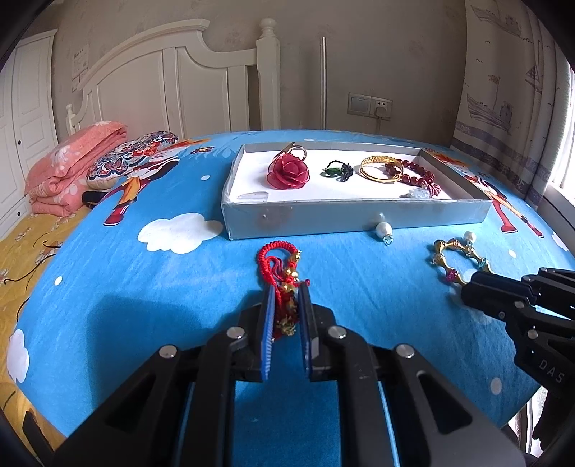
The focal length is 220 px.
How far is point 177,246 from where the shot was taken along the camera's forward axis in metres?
0.17

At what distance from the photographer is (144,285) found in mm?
136

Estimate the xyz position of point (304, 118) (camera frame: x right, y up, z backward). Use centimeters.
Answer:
(7.0, 46.5, -78.0)

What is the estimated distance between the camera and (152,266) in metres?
0.15

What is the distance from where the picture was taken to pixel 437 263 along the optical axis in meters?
0.15

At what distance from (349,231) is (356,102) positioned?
0.76m

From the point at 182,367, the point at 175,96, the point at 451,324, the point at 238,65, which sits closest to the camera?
the point at 182,367

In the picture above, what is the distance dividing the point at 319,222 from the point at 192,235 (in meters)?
0.11

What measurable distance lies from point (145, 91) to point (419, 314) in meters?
1.21

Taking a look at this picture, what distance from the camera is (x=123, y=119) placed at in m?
0.81

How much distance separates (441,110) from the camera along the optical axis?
2.049 feet

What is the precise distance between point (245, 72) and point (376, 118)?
529 mm

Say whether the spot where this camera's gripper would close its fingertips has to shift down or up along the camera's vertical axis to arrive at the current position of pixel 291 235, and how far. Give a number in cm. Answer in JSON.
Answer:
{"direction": "up", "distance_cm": 3.6}

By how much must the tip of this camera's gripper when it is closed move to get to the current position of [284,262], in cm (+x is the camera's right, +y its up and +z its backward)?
(-0.1, 1.7, -2.3)

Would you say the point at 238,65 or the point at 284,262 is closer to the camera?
the point at 284,262

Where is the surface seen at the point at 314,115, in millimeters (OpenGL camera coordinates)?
(110, 472, -766)

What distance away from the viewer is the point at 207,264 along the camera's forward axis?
15.4 centimetres

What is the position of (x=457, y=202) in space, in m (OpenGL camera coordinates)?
(0.166, 0.033, -0.167)

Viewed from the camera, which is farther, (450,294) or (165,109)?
(165,109)

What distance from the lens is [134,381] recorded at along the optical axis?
0.157 feet

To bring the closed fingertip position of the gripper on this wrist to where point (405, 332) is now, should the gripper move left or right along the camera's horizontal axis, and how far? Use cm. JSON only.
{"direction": "right", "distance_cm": 6.9}

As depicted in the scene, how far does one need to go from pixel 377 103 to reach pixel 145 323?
91.5 centimetres

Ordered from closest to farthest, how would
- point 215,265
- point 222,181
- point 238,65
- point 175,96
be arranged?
point 215,265, point 222,181, point 238,65, point 175,96

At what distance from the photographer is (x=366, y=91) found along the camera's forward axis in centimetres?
66.6

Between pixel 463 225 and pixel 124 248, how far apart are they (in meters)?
0.35

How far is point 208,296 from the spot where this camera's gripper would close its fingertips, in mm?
49

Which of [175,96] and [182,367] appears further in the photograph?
[175,96]
